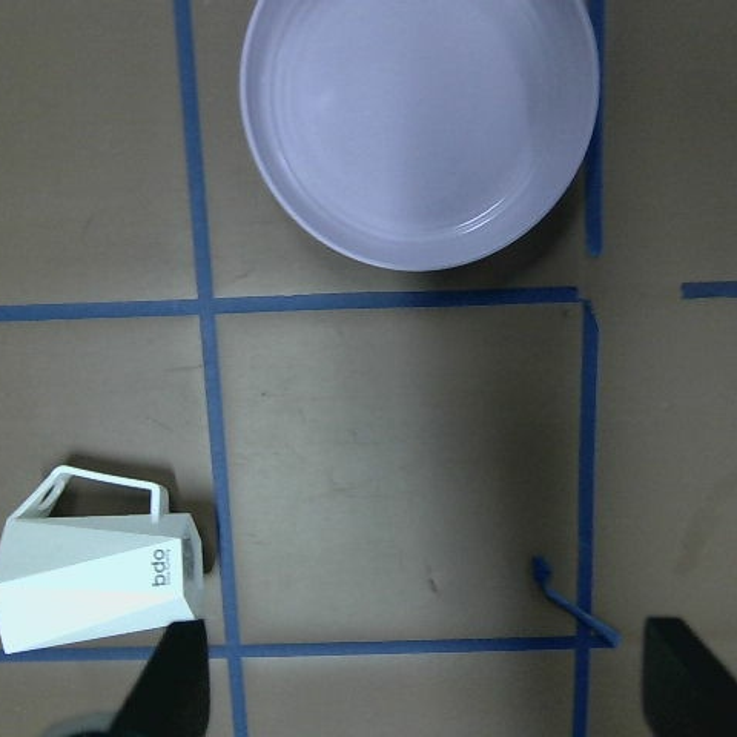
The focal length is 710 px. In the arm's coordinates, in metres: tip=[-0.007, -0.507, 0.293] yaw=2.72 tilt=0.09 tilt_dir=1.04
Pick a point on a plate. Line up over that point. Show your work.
Plate: at (419, 129)
Where the gripper would land: (398, 372)
Gap right in the image ≈ 0.013 m
Gap up in the image ≈ 0.146 m
Image right, in the arm's axes = (cos(yaw), sin(yaw)) = (cos(2.72), sin(2.72)) = (-0.912, 0.409)
Image up, in the arm's axes = (-sin(yaw), cos(yaw)) = (-0.409, -0.912)
Move = gap right × image right + gap up × image up = 0.013 × (-0.912, 0.409) + 0.146 × (-0.409, -0.912) = (-0.072, -0.128) m
Goal = tip + move = (-0.007, -0.507) + (-0.072, -0.128) = (-0.079, -0.635) m
Length of the move = √((-0.072)² + (-0.128)²) = 0.147 m
Already lined up (within 0.02 m)? 0.147 ≥ 0.02, so no
